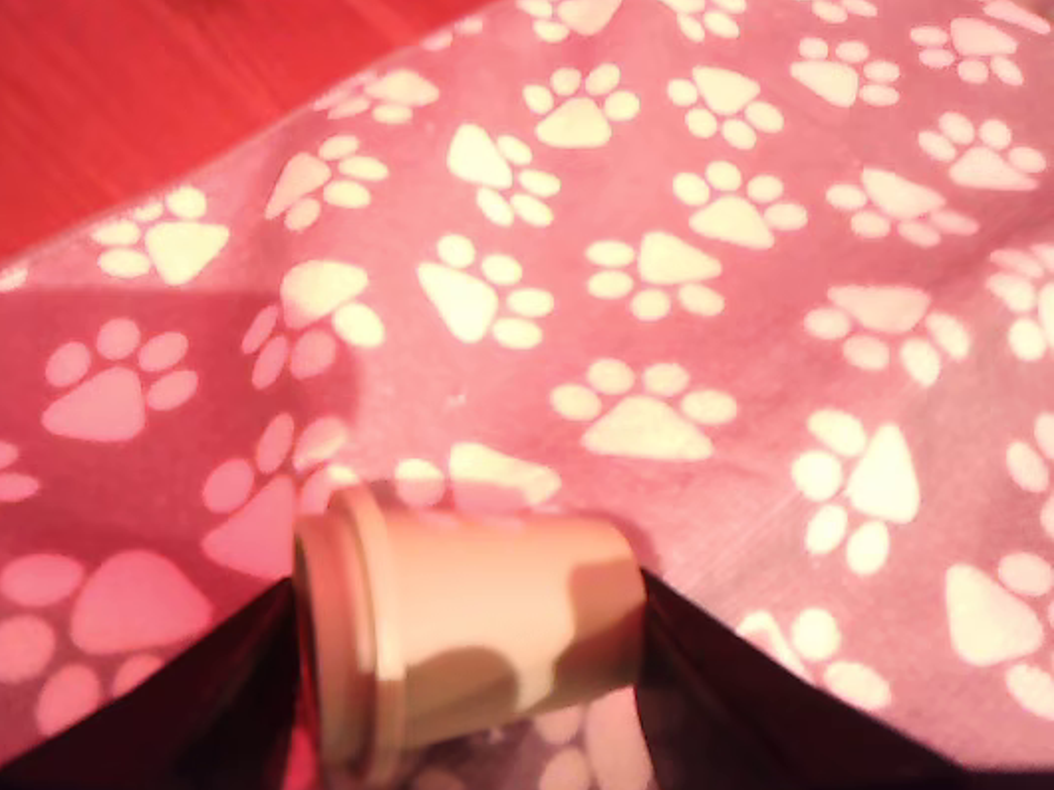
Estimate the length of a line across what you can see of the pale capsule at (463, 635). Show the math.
Physical size ≈ 4.3 cm
Endpoints: (309, 657), (643, 610)
Size in pixels = sqrt((643 - 309)^2 + (657 - 610)^2) = 337 px
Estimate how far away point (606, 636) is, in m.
0.111
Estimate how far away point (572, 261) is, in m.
0.215
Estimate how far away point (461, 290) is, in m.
0.208
